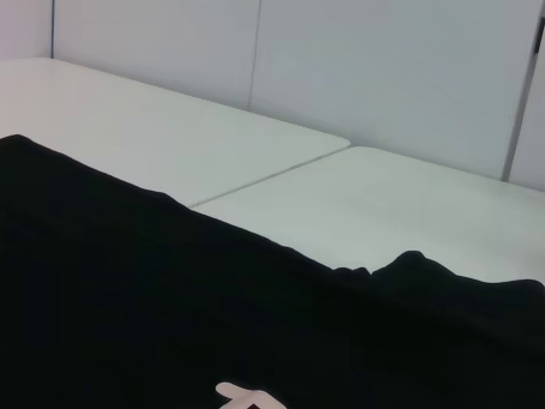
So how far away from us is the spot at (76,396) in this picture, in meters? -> The depth of the spot at (76,396) is 0.391 meters.
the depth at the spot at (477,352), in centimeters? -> The spot at (477,352) is at a depth of 46.7 centimeters.
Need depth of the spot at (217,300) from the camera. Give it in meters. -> Measured from the camera, the spot at (217,300) is 0.499 meters away.
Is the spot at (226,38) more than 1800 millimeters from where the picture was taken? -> no
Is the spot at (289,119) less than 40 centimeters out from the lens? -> no
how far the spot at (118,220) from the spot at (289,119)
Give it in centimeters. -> In the real scene, the spot at (118,220) and the spot at (289,119) are separated by 44.1 centimeters, point to point.
